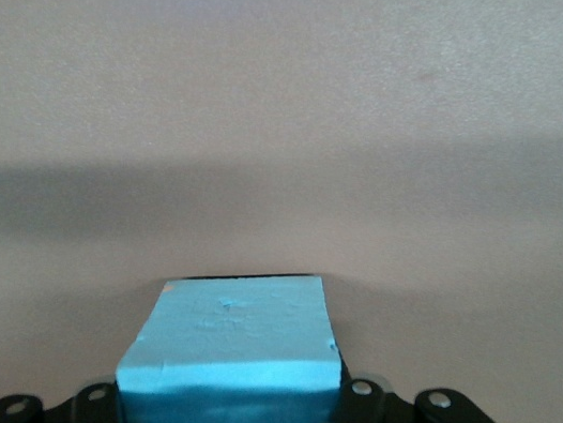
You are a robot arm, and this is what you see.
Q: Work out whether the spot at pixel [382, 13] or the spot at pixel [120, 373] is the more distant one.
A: spot at pixel [382, 13]
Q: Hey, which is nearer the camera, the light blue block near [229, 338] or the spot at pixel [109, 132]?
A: light blue block near [229, 338]
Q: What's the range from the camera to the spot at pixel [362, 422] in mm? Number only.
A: 98
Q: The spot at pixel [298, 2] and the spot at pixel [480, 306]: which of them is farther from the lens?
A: spot at pixel [480, 306]
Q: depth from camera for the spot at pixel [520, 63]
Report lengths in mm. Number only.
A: 155
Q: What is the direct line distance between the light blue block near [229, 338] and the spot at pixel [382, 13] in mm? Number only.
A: 126
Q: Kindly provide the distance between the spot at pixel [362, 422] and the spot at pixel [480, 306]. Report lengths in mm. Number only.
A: 100
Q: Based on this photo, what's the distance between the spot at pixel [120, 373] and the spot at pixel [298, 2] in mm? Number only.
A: 136
